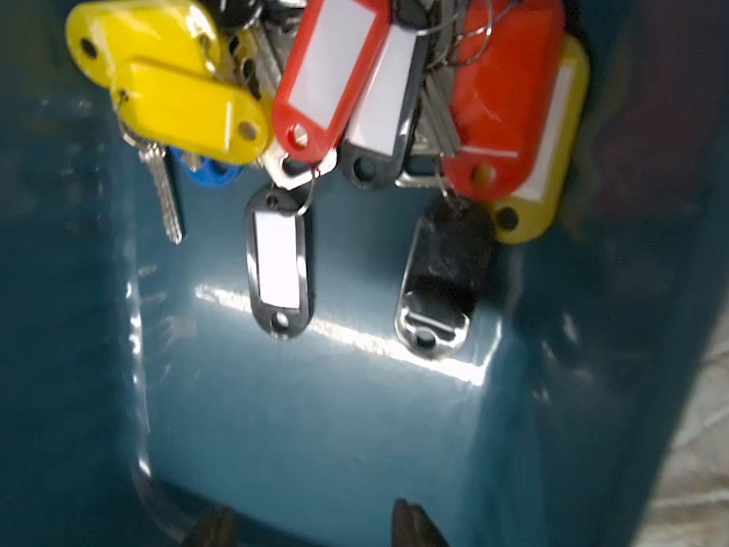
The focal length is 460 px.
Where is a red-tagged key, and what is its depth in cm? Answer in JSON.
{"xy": [348, 1], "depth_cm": 11.0}
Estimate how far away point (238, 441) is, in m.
0.18
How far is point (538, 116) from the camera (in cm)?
10.7
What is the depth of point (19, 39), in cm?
12.2
